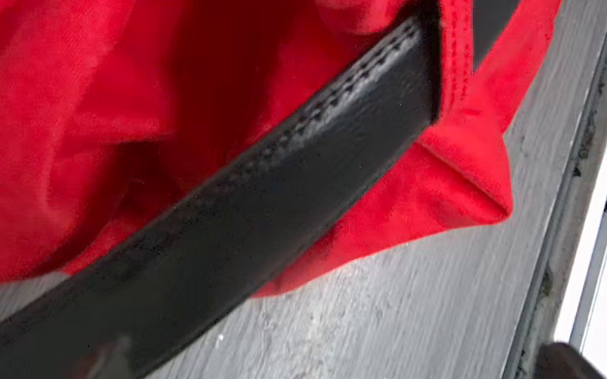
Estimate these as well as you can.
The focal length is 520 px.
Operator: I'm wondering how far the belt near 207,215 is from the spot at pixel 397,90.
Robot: around 4.7 cm
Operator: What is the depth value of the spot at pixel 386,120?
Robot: around 11.5 cm
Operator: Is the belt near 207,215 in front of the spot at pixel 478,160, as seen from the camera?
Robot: yep
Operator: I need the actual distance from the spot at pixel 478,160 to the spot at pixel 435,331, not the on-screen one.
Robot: around 10.9 cm
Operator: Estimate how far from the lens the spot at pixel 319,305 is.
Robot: around 23.8 cm
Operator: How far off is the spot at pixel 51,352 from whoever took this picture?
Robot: around 10.9 cm
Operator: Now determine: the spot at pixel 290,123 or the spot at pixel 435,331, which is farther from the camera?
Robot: the spot at pixel 435,331
